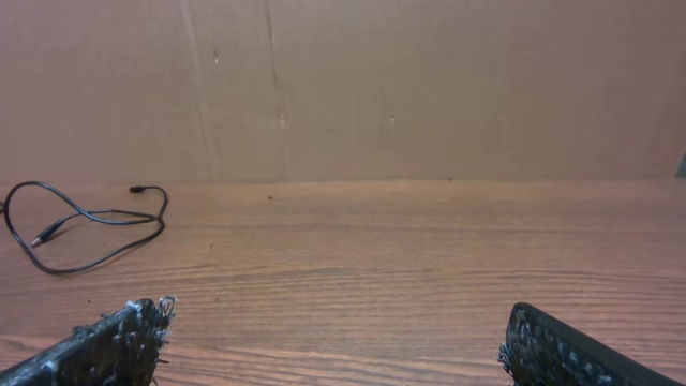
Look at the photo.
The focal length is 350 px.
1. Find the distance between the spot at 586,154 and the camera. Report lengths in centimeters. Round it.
~58 centimeters
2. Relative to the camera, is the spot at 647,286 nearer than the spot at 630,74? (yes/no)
Yes
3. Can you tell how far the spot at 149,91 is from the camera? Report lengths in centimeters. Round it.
~62 centimeters
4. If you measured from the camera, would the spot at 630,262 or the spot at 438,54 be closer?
The spot at 630,262
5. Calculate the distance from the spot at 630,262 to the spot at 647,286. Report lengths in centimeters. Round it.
~4 centimeters
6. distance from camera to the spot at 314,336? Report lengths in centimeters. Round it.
~32 centimeters
